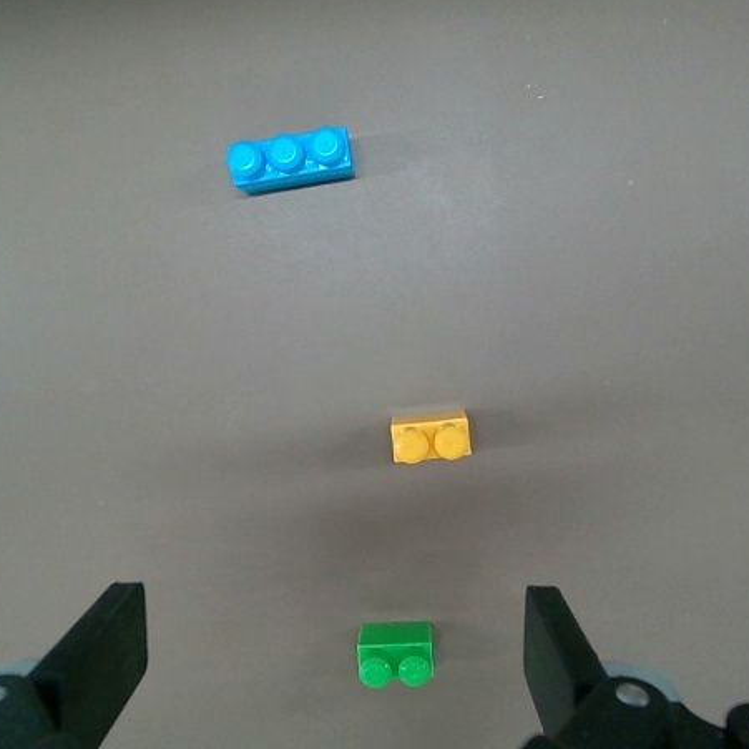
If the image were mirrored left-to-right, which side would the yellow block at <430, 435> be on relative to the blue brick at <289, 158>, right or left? Left
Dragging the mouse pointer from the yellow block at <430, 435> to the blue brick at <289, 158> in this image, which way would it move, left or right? Left
